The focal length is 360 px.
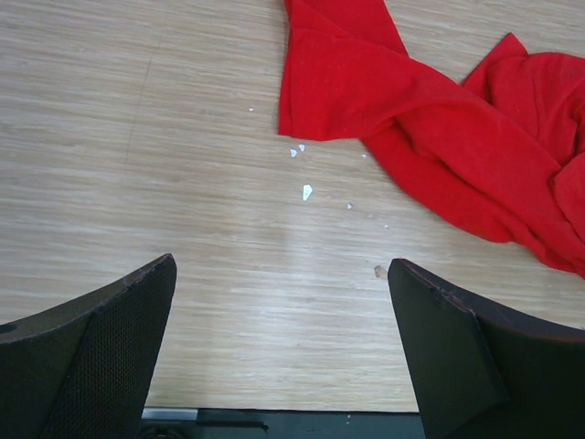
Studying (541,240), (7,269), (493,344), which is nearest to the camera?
(493,344)

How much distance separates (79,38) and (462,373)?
0.402m

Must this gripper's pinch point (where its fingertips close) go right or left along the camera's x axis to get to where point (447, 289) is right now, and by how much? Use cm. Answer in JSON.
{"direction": "right", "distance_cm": 5.0}

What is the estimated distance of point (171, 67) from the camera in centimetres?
34.4

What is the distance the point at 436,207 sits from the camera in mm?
364

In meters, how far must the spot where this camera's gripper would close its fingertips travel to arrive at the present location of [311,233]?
0.216

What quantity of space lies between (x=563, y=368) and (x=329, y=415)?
1.168 ft

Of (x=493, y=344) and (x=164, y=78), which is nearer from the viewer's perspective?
(x=493, y=344)

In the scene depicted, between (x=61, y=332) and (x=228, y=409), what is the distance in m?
0.326

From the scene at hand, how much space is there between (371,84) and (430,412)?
12.00 inches

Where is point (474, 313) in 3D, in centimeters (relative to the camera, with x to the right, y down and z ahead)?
(4.5, 2.3, 8.9)

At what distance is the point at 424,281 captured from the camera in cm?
11.8

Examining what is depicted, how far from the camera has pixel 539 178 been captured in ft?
1.206

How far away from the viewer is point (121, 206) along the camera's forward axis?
1.111 feet

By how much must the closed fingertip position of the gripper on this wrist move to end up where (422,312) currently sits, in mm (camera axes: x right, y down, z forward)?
(46, 12, -32)

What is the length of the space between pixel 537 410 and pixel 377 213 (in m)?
0.313

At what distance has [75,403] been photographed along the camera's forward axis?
0.078m

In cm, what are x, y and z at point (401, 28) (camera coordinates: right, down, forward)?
(11.5, -20.4, 37.7)

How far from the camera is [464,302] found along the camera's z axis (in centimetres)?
9.8

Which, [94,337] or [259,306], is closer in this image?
[94,337]

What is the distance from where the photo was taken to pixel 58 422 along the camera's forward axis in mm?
73

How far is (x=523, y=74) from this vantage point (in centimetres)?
38.3

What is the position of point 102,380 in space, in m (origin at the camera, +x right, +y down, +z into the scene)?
(-0.048, 0.041, 0.090)

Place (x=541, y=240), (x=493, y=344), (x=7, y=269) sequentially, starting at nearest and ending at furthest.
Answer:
(x=493, y=344), (x=7, y=269), (x=541, y=240)

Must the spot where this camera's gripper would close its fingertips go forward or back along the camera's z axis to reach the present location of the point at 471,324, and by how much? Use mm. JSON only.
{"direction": "back", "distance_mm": 61}

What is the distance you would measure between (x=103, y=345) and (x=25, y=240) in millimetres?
309

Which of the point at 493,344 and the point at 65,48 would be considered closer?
the point at 493,344
